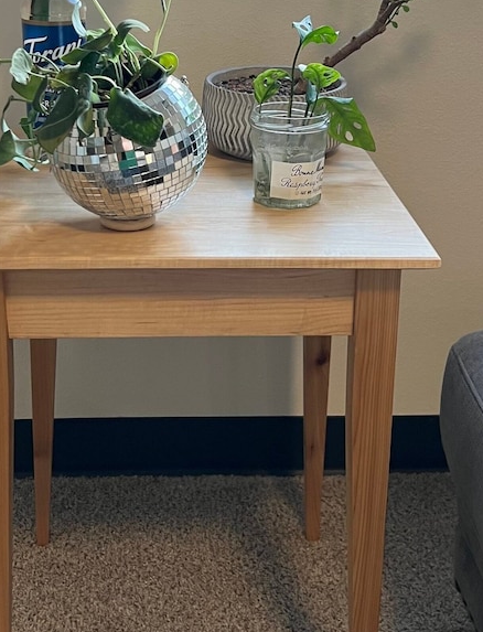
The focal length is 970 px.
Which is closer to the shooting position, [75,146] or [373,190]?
[75,146]

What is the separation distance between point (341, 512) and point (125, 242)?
76 cm

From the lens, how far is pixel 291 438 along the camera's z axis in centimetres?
160

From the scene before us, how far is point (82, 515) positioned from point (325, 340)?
0.48m

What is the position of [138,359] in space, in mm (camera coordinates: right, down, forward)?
(-163, 68, 1533)

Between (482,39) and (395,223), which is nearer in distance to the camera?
(395,223)

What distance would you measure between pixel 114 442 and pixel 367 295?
75 centimetres

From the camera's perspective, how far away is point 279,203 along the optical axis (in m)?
1.03

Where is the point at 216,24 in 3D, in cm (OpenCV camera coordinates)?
(-3, -41, 134)

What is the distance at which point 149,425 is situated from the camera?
158cm

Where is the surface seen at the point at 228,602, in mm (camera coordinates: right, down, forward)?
(-18, 387, 1335)

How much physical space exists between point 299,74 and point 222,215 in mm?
216

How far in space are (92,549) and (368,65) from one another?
0.80 m

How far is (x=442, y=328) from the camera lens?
1.56 m

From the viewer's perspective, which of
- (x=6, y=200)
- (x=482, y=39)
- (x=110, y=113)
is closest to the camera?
(x=110, y=113)

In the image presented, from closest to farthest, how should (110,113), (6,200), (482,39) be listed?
(110,113) → (6,200) → (482,39)

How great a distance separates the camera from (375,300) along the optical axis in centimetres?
96

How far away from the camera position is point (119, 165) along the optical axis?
2.96 feet

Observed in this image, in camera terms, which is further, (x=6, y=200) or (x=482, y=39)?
(x=482, y=39)

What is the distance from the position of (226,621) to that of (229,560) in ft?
0.40

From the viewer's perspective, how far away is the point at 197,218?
101cm

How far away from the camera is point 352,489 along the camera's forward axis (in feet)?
3.45

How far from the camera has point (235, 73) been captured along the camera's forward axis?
1241 mm
